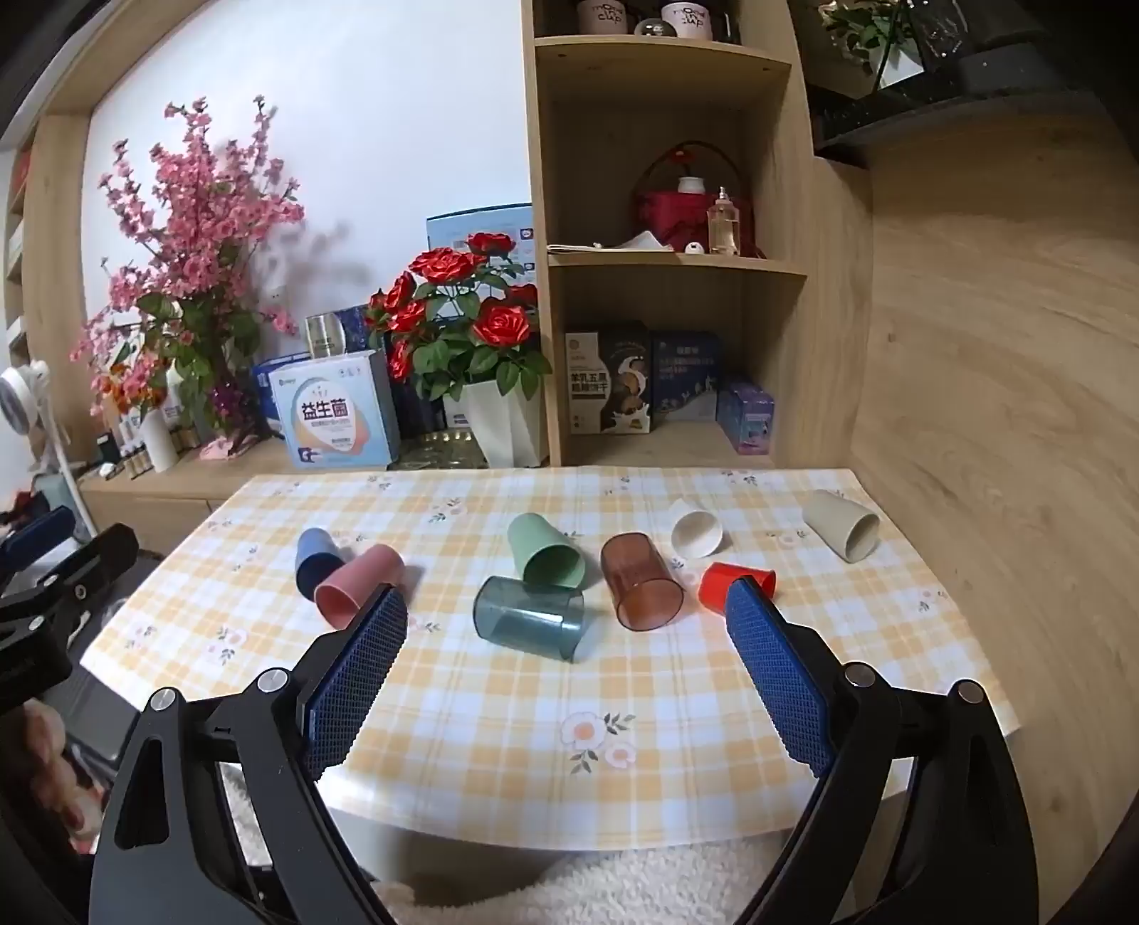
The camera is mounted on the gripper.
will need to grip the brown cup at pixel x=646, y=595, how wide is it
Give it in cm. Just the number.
5.9

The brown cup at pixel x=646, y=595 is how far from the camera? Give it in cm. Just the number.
40.7

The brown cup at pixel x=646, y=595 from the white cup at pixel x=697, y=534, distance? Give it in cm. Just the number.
15.5

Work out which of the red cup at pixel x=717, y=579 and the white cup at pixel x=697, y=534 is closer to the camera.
red cup

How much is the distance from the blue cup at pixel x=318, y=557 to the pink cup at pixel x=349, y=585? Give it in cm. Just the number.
9.6

